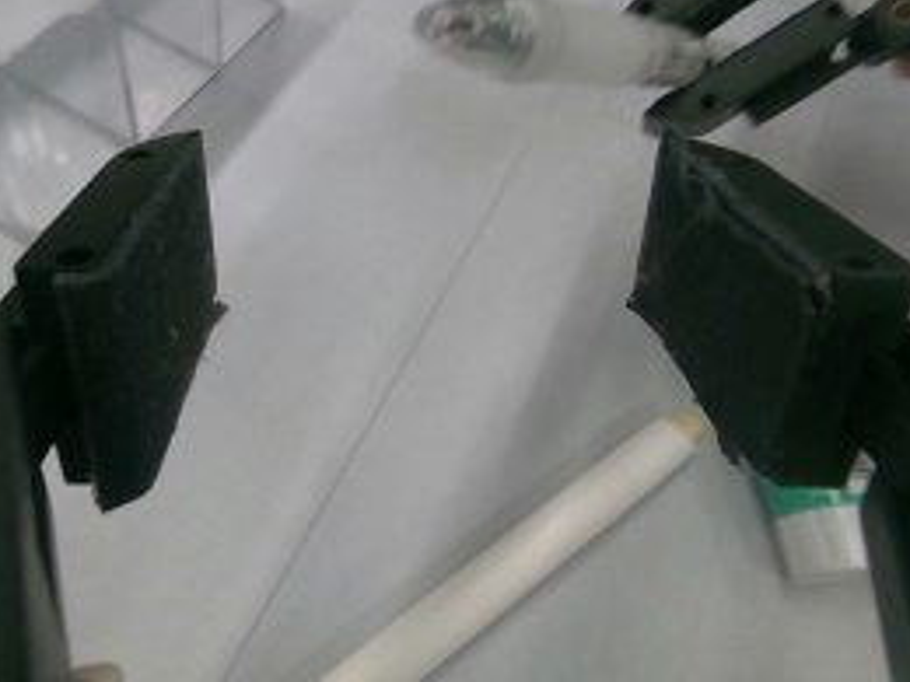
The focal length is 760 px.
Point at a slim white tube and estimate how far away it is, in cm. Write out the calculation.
Pixel: (467, 603)
Opposite edges: (505, 537), (540, 581)
Apparent size = sqrt((540 - 505)^2 + (581 - 537)^2) = 56 px
Real size: about 1.2 cm
Distance = focal length * real size / apparent size = 760 * 1.2 / 56 = 16.3 cm
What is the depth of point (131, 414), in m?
0.08
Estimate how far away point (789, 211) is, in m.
0.09
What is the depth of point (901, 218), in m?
0.26
